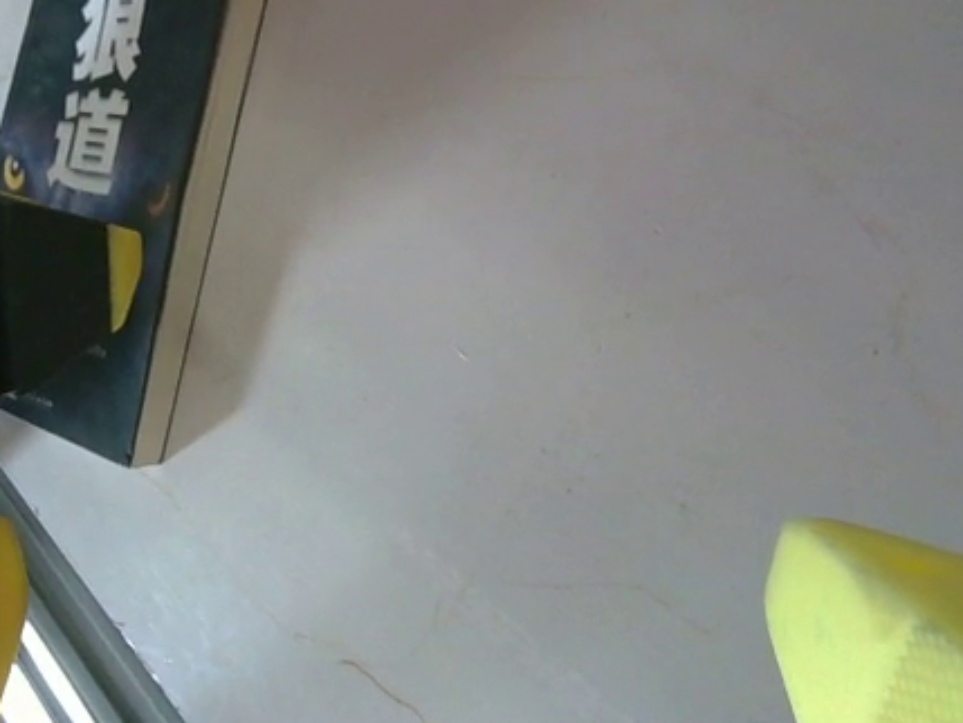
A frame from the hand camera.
[request] The book, left of the hand or right of it?
[reply] left
[request] Compute the distance along the gripper's forward axis from the finger tips to the book. Answer in cm.
[reply] 29.1 cm
